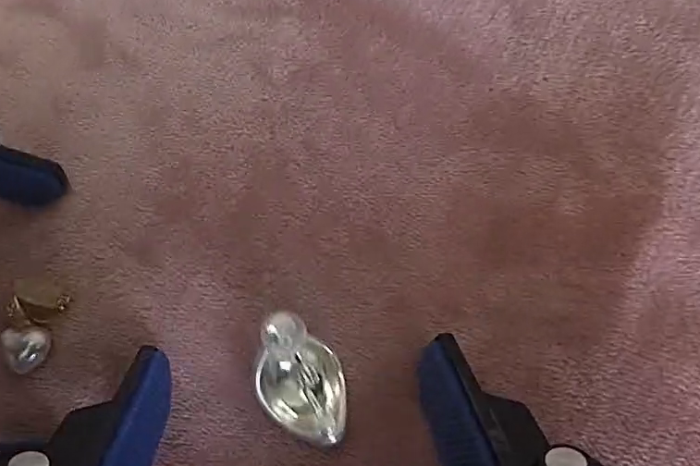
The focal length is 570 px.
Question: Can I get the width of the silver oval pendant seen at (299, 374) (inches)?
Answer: It's about 0.7 in across.

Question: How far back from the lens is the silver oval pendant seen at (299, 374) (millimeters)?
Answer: Around 110 mm.

